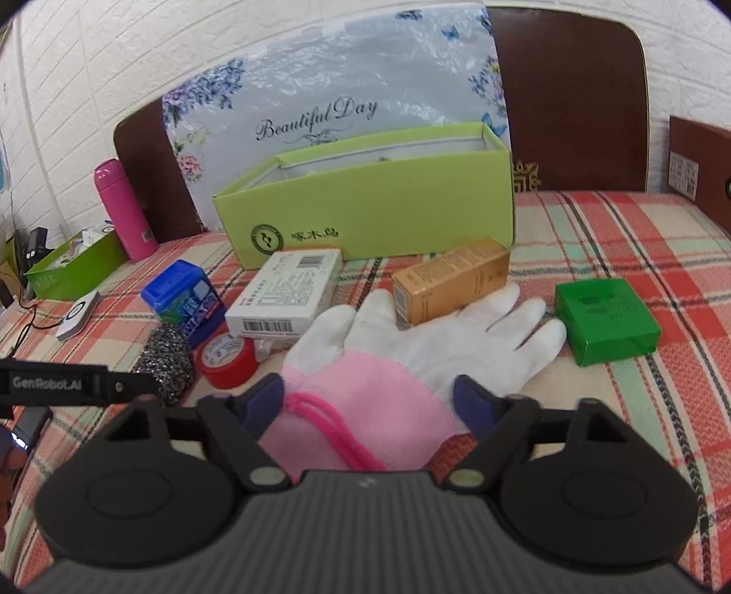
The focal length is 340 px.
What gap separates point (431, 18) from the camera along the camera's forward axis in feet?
0.960

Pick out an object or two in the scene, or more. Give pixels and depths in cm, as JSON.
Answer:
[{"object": "tall lime box", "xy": [375, 201], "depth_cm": 27.8}]

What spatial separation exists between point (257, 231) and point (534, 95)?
1.165 feet

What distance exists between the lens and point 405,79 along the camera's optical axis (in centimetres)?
34.4

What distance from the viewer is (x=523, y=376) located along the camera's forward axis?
0.553ft

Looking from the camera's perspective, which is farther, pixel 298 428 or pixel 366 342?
pixel 366 342

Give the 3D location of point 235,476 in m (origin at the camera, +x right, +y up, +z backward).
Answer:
(-0.026, -0.036, -0.057)

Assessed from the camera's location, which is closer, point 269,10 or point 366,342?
point 366,342

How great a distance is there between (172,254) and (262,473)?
51.0cm

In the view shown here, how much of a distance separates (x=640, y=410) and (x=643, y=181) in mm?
374

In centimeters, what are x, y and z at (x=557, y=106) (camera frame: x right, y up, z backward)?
(23.3, 23.0, -31.8)

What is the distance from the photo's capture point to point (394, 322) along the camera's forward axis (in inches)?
8.41

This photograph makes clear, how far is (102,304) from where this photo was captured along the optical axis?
0.387 metres

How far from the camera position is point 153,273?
1.396 ft

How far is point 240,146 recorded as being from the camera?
43.1 centimetres

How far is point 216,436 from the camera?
2.68 inches

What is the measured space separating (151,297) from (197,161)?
0.308m
